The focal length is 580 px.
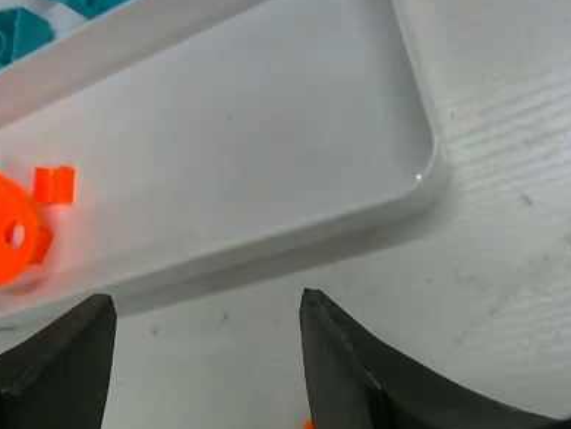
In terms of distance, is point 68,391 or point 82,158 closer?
point 68,391

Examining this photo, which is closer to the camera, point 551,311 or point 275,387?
point 551,311

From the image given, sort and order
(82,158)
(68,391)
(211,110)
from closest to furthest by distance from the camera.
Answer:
(68,391), (211,110), (82,158)

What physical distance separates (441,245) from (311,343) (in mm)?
84

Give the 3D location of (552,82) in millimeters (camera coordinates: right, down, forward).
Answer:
(83, -41, 191)

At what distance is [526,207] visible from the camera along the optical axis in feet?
0.621

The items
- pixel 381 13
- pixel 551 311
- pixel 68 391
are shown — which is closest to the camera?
pixel 68 391

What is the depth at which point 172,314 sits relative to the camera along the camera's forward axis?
0.231 meters

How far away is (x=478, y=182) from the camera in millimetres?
195

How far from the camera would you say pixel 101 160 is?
24.9cm

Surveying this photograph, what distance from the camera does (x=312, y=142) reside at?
0.705ft

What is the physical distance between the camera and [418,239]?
0.200m

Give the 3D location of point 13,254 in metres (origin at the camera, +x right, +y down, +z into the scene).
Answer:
(-0.119, 0.017, 0.242)

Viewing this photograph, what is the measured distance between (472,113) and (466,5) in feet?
0.123

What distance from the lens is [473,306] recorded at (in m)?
0.191

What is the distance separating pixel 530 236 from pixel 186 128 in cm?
13.3

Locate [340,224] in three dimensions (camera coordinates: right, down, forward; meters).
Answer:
(0.017, 0.003, 0.189)

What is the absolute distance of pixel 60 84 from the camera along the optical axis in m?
0.254

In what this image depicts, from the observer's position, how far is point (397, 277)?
201 mm

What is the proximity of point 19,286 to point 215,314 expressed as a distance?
0.340 ft

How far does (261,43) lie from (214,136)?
0.133ft

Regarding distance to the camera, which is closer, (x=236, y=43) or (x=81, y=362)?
(x=81, y=362)

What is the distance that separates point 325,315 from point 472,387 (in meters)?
0.089
